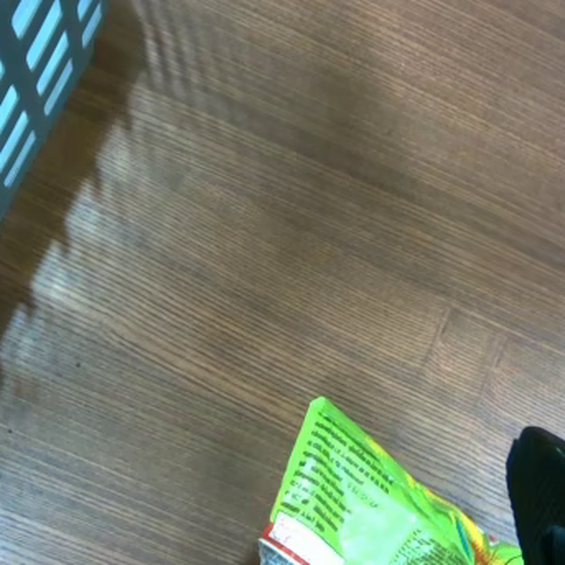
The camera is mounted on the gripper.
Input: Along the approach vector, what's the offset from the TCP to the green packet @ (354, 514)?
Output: about 0.103 m
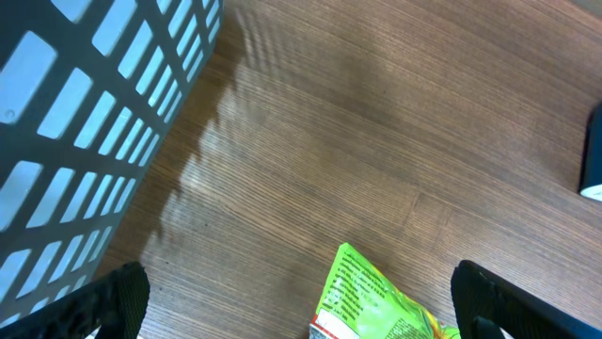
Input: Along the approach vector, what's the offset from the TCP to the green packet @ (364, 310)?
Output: about 0.104 m
